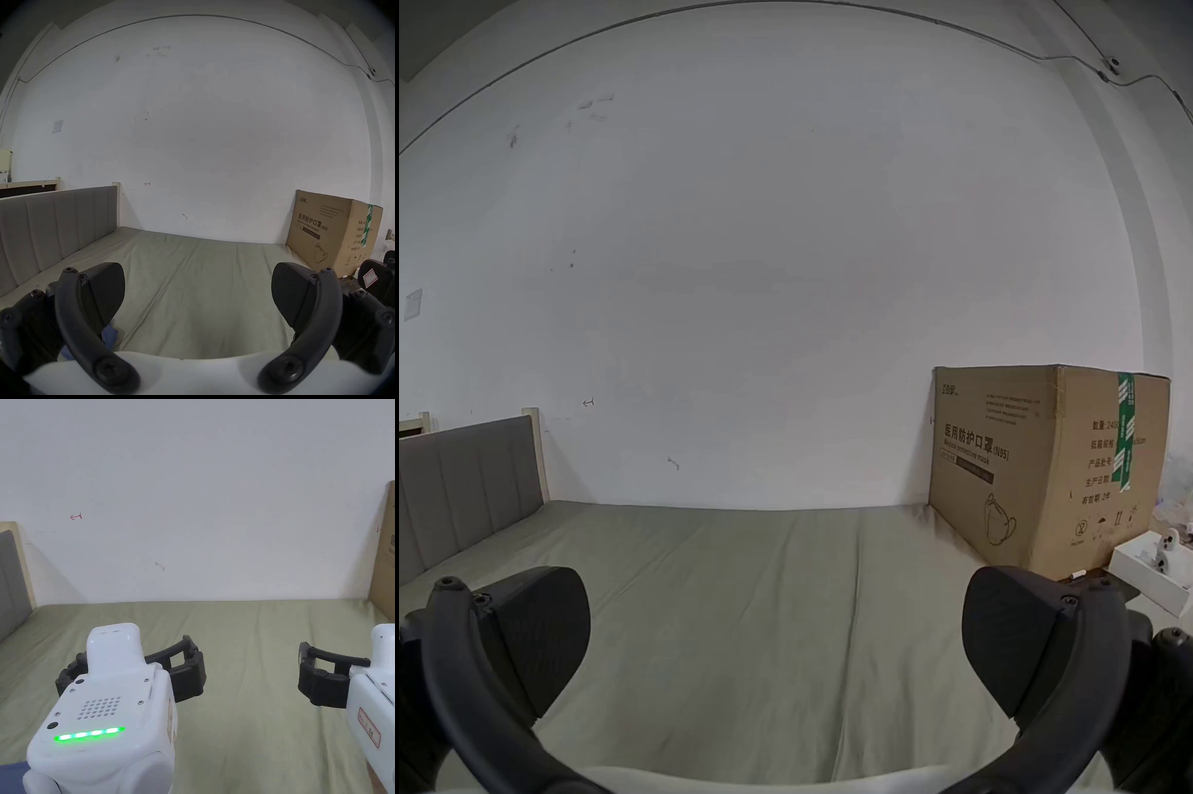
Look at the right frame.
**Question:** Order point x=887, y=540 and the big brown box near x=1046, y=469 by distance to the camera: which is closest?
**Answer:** The big brown box near x=1046, y=469 is closest.

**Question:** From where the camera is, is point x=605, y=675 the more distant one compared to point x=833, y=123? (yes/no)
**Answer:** no

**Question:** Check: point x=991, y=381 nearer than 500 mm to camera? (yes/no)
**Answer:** no

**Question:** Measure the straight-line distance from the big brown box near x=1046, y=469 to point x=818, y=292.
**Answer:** Close to 850 mm.

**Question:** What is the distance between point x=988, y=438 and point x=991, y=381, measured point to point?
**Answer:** I'd say 146 mm.

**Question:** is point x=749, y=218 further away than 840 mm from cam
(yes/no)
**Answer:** yes

